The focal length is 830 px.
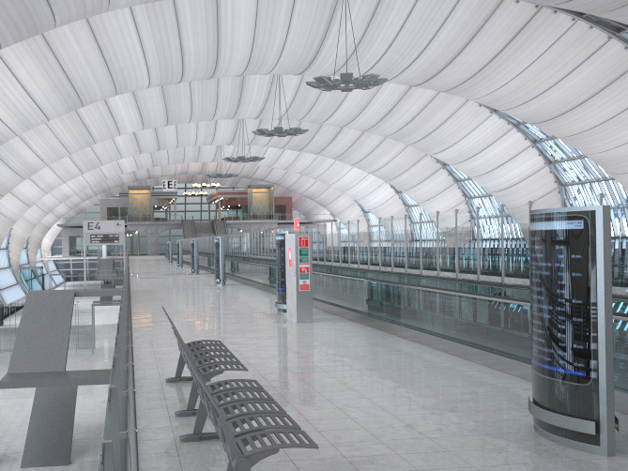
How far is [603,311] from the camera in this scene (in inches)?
252

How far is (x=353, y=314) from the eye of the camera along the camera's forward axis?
56.0ft

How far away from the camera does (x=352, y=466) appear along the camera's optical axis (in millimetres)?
6108

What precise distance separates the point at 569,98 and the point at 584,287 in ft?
151

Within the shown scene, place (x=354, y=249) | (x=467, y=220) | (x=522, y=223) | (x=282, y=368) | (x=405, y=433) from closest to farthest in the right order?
(x=405, y=433), (x=282, y=368), (x=522, y=223), (x=467, y=220), (x=354, y=249)

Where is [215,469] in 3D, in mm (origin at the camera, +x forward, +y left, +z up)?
(6030, 720, -1711)

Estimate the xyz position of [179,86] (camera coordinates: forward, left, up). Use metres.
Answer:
(60.31, 9.80, 10.86)

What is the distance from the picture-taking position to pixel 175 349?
42.3ft

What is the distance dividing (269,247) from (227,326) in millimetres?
20049

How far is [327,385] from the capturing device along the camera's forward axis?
31.4 ft

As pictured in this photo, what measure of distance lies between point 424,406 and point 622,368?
1.89 m

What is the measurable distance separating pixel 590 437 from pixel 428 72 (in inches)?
1773

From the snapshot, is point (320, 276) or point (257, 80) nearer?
point (320, 276)

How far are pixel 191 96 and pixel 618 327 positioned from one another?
5591 cm

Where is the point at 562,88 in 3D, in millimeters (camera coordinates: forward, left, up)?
(49310, -14285, 8465)

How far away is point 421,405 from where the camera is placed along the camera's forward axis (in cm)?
834

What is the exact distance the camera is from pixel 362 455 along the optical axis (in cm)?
643

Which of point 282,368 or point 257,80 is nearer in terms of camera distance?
point 282,368

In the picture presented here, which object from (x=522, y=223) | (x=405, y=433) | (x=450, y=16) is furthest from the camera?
(x=450, y=16)

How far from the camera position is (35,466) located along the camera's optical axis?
2440 cm

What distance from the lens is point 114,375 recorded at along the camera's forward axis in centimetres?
431

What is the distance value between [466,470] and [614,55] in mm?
44850

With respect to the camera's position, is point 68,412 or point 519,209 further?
point 68,412
